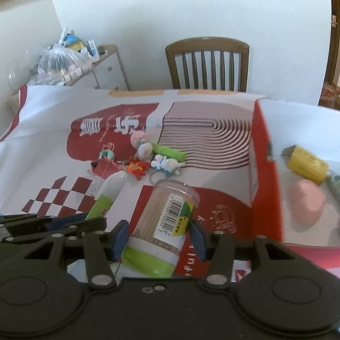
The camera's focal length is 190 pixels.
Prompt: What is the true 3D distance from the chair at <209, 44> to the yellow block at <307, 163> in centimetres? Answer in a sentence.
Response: The estimated distance from the yellow block at <307, 163> to the chair at <209, 44> is 92.3 cm.

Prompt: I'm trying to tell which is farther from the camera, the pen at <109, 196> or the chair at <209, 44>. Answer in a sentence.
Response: Given the pen at <109, 196> and the chair at <209, 44>, the farther one from the lens is the chair.

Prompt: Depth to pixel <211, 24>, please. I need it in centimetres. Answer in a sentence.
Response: In camera coordinates, pixel <211, 24> has a depth of 82.0 cm.

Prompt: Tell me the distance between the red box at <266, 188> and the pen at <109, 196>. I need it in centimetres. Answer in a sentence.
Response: As the crow flies, the red box at <266, 188> to the pen at <109, 196> is 17.3 cm.

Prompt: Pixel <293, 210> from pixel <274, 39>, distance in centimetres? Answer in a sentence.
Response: The straight-line distance between pixel <293, 210> and pixel <274, 39> is 102.6 cm.

